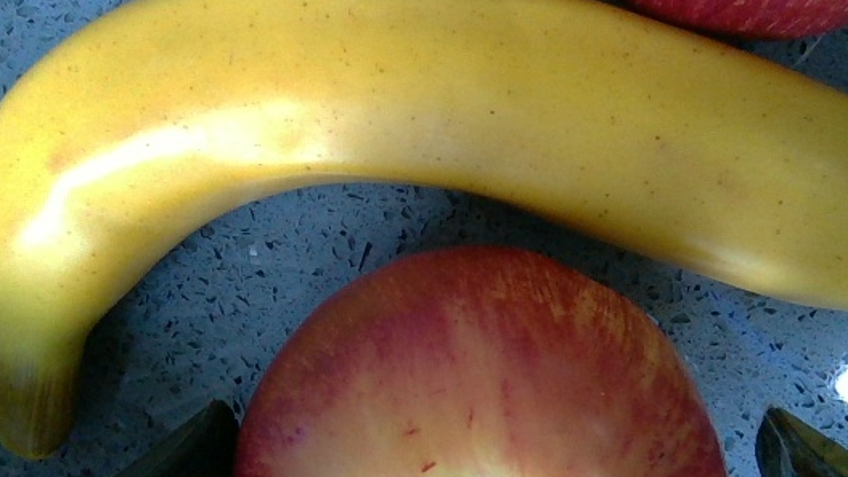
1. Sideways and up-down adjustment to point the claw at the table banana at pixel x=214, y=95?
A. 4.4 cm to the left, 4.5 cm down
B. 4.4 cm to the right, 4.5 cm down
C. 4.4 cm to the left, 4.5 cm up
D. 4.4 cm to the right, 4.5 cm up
C.
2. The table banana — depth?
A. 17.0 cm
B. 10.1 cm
B.
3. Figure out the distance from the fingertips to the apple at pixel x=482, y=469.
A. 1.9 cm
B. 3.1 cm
B.
